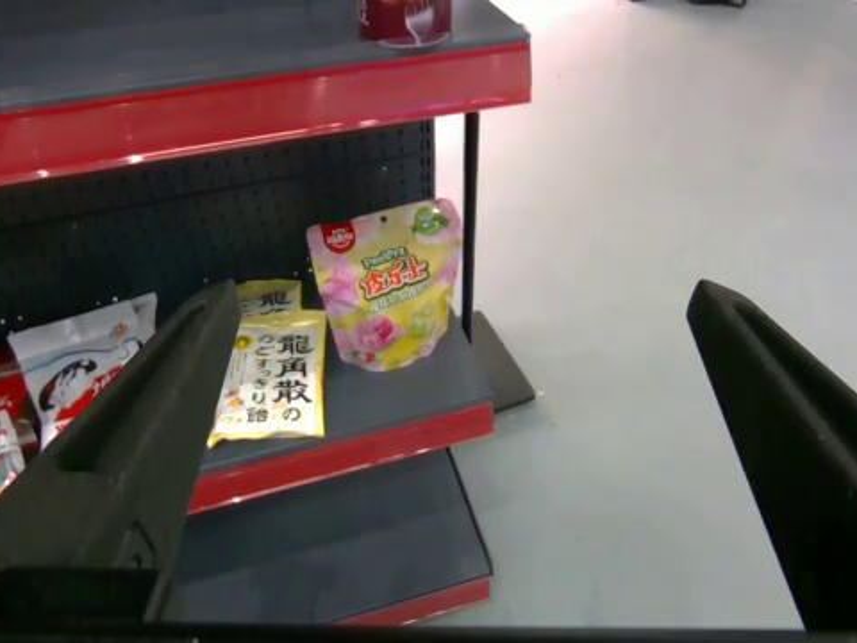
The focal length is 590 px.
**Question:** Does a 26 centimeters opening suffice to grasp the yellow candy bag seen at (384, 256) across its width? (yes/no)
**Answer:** Yes

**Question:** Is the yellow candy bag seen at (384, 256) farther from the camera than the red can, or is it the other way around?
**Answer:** The yellow candy bag

